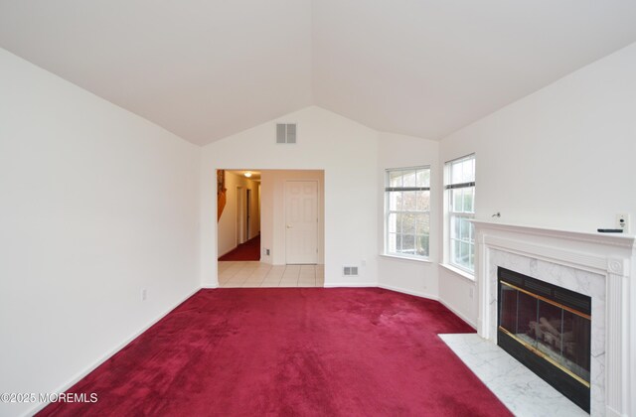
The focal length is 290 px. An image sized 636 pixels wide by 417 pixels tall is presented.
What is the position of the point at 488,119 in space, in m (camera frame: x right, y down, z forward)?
(1.75, -0.91, 2.97)

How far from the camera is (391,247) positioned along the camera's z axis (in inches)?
186

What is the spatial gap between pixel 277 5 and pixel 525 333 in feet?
11.3

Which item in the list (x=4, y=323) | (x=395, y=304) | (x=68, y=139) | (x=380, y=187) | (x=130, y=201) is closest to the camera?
(x=4, y=323)

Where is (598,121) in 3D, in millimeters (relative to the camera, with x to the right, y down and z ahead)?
(1808, -560, 1861)

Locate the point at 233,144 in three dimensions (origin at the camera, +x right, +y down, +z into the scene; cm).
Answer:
(-140, -106, 476)

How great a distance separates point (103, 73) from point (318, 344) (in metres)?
3.00

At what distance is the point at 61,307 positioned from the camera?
83.2 inches

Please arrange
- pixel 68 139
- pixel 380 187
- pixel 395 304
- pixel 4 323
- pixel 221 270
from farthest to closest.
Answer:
pixel 221 270
pixel 380 187
pixel 395 304
pixel 68 139
pixel 4 323

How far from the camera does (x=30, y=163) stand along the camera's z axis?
1887 millimetres

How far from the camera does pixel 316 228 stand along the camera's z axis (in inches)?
256

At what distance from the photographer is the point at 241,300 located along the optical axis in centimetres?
418

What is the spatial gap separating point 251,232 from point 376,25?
9287 millimetres

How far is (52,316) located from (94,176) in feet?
3.67

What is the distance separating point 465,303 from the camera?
3402mm

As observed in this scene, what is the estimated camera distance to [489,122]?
2.95 metres

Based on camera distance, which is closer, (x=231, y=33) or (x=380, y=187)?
(x=231, y=33)

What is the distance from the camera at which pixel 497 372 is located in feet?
7.68

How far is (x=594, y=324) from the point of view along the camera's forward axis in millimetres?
1839

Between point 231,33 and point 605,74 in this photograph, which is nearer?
point 605,74

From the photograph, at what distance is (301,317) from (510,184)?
2.67 metres

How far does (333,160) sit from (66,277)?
363cm

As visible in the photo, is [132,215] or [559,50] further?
[132,215]
